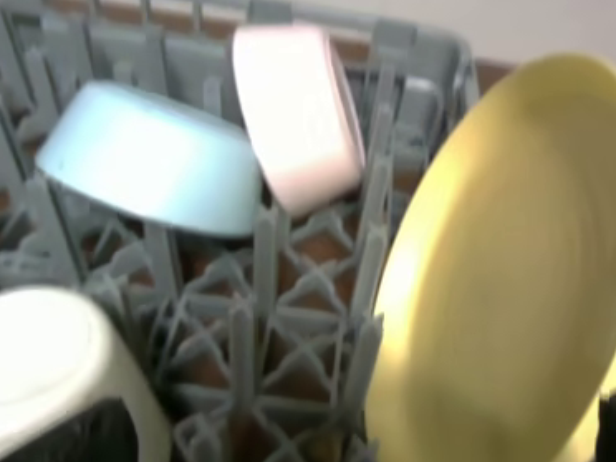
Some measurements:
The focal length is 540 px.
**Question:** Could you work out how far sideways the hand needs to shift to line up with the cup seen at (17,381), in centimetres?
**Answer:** 10.5 centimetres left.

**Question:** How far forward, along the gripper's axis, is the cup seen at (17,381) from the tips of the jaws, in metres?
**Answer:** 0.056 metres.

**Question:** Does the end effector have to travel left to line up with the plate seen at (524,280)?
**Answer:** No.

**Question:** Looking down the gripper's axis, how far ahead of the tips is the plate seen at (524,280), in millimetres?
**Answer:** 118 millimetres.

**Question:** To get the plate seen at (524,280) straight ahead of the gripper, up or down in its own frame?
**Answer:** Down.

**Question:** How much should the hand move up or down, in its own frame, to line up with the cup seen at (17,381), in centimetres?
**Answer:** 4.1 centimetres down.

